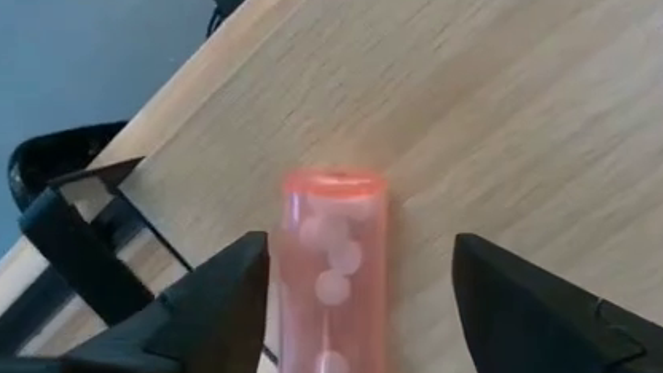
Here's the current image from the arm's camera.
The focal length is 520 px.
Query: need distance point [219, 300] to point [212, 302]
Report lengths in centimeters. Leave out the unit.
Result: 0.1
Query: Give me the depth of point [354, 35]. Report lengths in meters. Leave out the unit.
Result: 0.111
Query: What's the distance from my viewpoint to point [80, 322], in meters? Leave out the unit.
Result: 0.306
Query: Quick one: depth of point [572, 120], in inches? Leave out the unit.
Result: 4.3
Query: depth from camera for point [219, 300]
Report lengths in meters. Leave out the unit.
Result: 0.074
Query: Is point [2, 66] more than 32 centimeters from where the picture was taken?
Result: Yes
